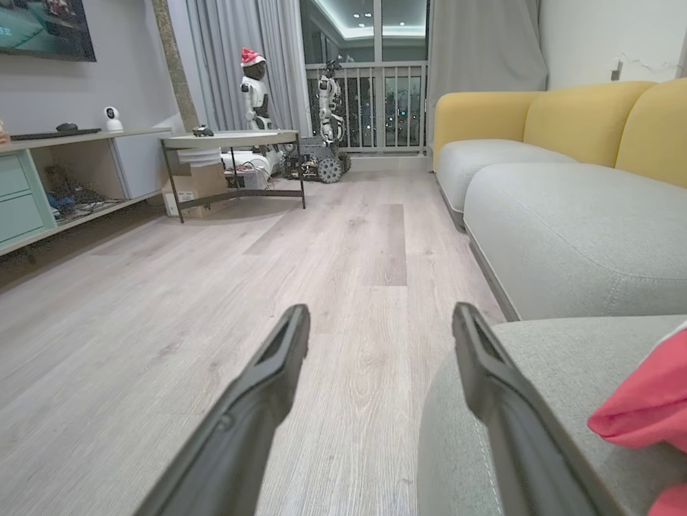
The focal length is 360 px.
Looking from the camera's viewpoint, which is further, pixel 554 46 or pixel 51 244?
pixel 554 46

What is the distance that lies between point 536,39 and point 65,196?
3.591m

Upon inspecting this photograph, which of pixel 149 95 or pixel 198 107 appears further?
pixel 198 107

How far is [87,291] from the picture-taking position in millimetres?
1415

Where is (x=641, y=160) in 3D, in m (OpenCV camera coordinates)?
(1.133, -0.372, 1.266)

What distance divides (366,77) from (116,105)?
7.461ft

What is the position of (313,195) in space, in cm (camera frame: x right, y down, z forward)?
(-21.6, -45.9, 271.6)

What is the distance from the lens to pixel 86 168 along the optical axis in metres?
2.009

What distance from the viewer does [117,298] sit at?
1.347 metres

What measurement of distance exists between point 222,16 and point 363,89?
55.15 inches

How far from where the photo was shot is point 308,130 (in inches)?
144.58

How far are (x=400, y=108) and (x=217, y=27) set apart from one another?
5.932 ft

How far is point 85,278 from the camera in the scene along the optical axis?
154.0 cm

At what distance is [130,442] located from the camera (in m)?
0.741

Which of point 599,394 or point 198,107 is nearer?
point 599,394

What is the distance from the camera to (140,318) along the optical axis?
47.24 inches

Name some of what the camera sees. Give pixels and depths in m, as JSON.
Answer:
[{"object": "seat", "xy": [567, 359], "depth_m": 0.329}]

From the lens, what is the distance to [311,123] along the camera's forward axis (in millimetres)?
3705
